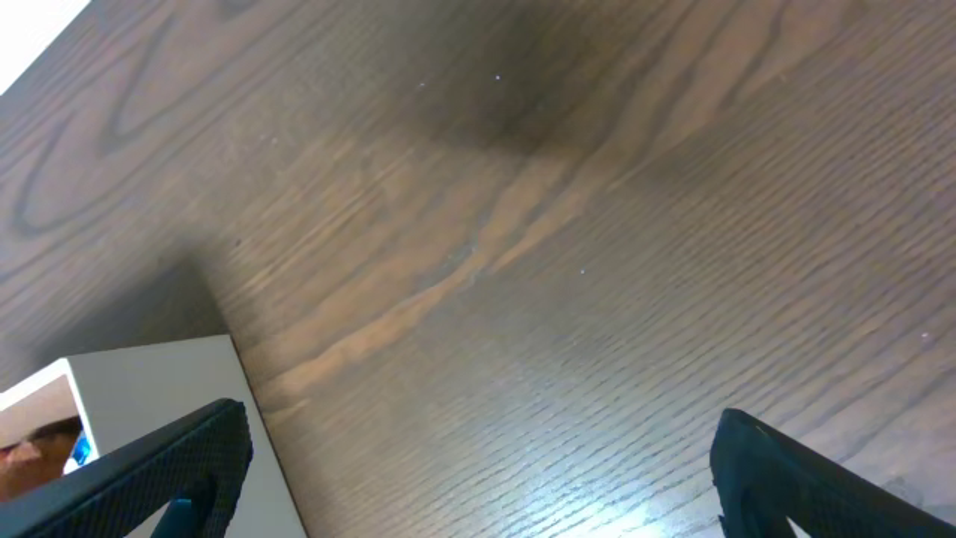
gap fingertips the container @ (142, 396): 22.4cm
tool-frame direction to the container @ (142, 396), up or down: down
